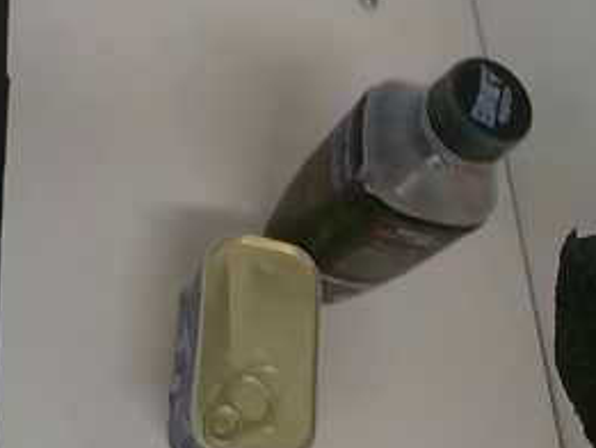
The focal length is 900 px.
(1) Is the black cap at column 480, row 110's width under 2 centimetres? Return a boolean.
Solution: false
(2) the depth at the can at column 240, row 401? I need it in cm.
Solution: 38.2
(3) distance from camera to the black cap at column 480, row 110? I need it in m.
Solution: 0.344
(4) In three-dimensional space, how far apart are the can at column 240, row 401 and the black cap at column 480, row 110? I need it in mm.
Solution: 157
